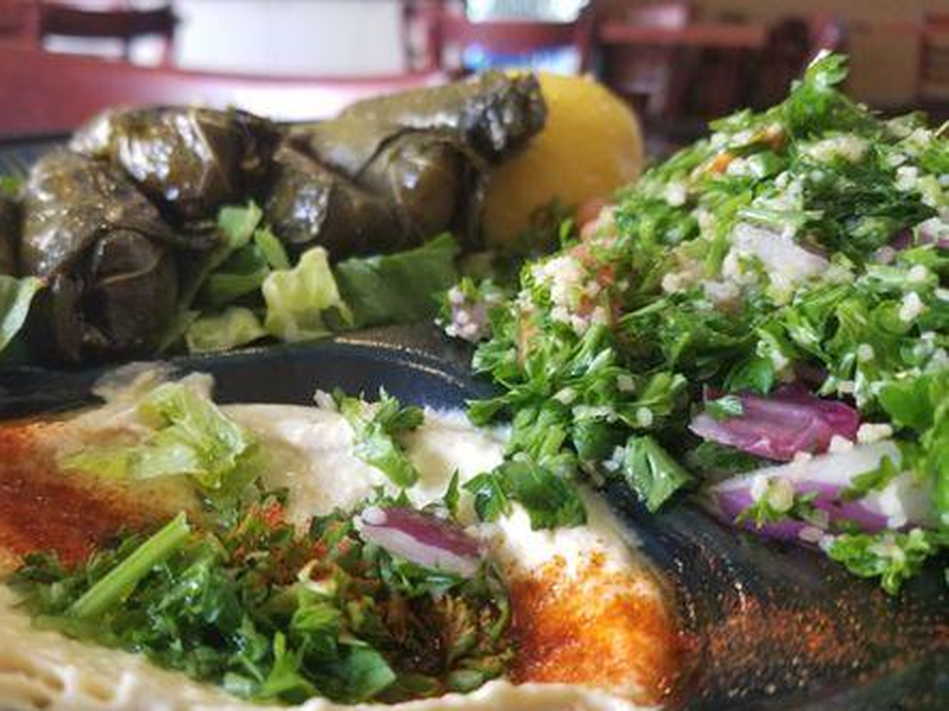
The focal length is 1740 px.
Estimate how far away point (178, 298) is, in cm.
28.5
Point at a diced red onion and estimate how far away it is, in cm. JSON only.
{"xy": [830, 493], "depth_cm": 21.3}
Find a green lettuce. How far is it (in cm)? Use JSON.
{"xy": [181, 448], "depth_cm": 23.8}
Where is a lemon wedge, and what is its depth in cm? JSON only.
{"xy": [566, 155], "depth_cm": 33.0}
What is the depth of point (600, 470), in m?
0.232
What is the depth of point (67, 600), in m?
0.212
